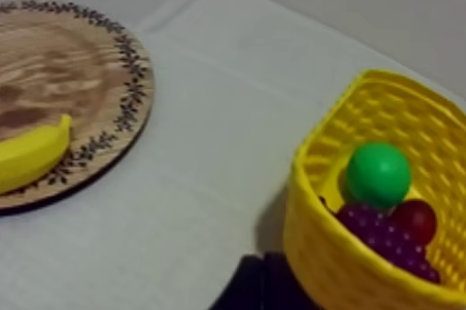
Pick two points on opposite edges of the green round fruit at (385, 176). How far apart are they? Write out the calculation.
Real size: about 6.1 cm
Edges: (347, 166), (411, 183)
Size in the image = sqrt((411 - 347)^2 + (183 - 166)^2) = 66 px
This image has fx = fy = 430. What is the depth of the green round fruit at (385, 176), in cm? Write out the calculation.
Depth = focal length * real size / size in the image = 430 * 6.1 / 66 = 39.7 cm
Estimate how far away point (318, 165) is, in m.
0.361
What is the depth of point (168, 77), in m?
0.436
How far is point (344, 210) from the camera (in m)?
0.339
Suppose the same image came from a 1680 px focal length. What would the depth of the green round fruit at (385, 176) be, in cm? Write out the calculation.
Depth = focal length * real size / size in the image = 1680 * 6.1 / 66 = 155.3 cm
